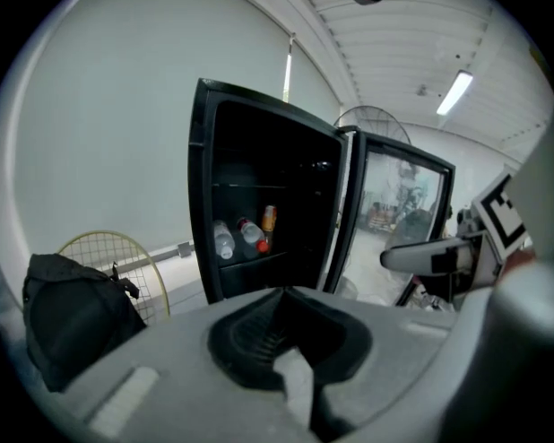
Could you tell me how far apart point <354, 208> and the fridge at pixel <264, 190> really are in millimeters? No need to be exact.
385mm

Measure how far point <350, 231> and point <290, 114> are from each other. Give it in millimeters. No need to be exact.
313mm

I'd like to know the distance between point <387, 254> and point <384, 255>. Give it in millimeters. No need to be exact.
5mm

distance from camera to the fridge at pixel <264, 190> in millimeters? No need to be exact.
585mm

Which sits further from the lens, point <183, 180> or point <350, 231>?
point <183, 180>

